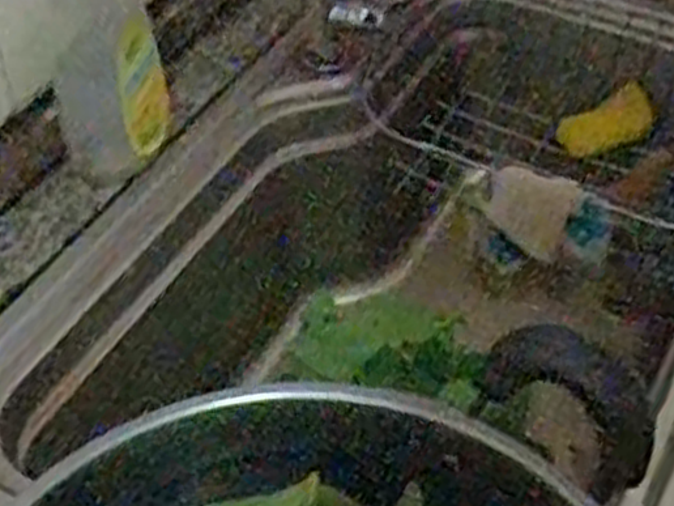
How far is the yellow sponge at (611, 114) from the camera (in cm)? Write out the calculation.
Edge pixels: (561, 148), (650, 98)
Real span ~ 9.9 cm
Span in pixels = sqrt((650 - 561)**2 + (148 - 98)**2) = 102 px
Focal length ~ 1030 px
Depth = focal length * real span / span in pixels = 1030 * 9.9 / 102 = 100.0 cm
